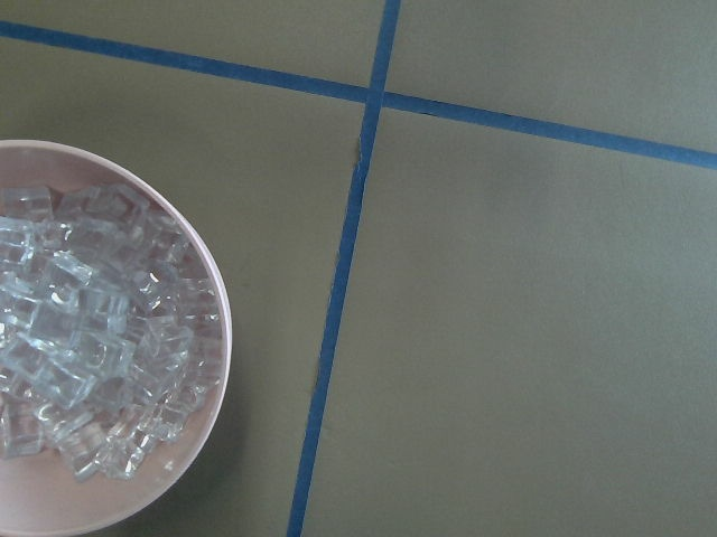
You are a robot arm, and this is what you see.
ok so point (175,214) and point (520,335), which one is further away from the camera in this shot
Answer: That's point (520,335).
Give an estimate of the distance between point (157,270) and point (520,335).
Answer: Roughly 238 mm in a straight line.
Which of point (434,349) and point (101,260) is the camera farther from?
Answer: Probably point (434,349).
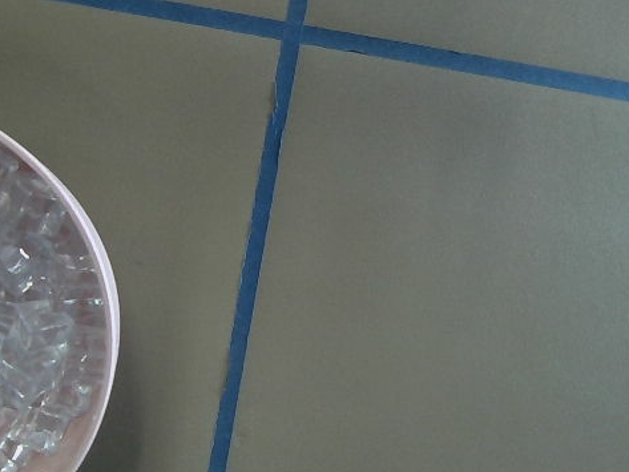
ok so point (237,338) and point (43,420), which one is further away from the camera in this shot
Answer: That's point (237,338).
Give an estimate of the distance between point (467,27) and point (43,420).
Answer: Roughly 302 mm in a straight line.
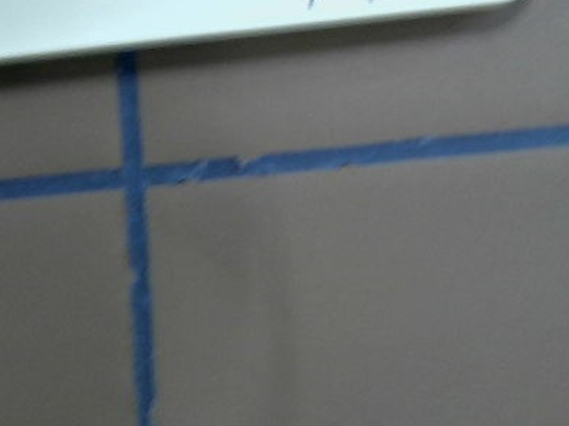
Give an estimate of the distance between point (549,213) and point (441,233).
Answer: Roughly 54 mm in a straight line.
